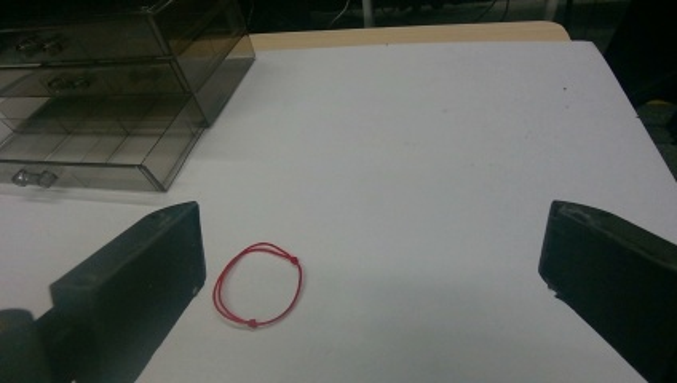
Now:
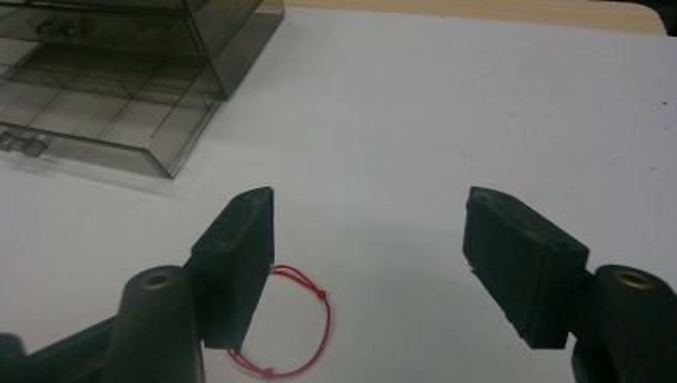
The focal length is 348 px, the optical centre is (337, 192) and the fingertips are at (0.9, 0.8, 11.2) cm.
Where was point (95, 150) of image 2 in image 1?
[97, 178]
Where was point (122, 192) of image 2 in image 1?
[123, 207]
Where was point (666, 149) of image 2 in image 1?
[567, 121]
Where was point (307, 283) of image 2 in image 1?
[281, 253]
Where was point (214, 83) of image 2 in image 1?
[198, 115]
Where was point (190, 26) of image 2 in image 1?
[175, 67]
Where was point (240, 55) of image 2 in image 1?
[218, 91]
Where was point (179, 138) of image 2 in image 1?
[170, 160]
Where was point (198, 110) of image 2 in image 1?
[185, 137]
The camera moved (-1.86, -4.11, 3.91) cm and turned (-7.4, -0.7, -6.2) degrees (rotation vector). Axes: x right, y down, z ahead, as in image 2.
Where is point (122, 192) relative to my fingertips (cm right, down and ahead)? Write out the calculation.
Match in image 1: (123, 207)
Lens distortion: small
With the camera's turn undone = (123, 207) rotated by (7.4, 0.7, 6.2) degrees = (129, 139)
Shift in y = 139 − 192 = -53 px
Pixels from centre = 139 − 192 = -53 px
Depth = (focal length × move down − pixels from centre × move ahead) ÷ shift = (348 × (-4.11) − (-53) × 3.91) ÷ (-53) = (-1430.28 − (-207.23)) ÷ (-53) = -1223.05 ÷ (-53) = 23.1 cm
Right of the camera ≈ -14.5 cm
Down from the camera ≈ 0.0 cm
From the fingertips = (right, down, depth) − fingertips = (-14.5, 0.0, 23.1) − (0.9, 0.8, 11.2) = (-15.4, -0.8, 11.9) cm
Is that point where the fingertips would close? no
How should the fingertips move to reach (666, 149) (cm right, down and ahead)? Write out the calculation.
Match in image 1: (567, 121)
Lens distortion: small
With the camera's turn undone = (567, 121) rotated by (7.4, 0.7, 6.2) degrees = (590, 99)
Shift in x = 590 − 666 = -76 px
Pixels from centre = 590 − 337 = 253 px
Depth = (focal length × move right − pixels from centre × move ahead) ÷ shift = (348 × (-1.86) − 253 × 3.91) ÷ (-76) = (-647.28 − 989.23) ÷ (-76) = -1636.51 ÷ (-76) = 21.5 cm
Right of the camera ≈ 20.6 cm
Down from the camera ≈ -2.7 cm
From the fingertips = (right, down, depth) − fingertips = (20.6, -2.7, 21.5) − (0.9, 0.8, 11.2) = (19.7, -3.5, 10.3) cm
Is that point where the fingertips would close? no
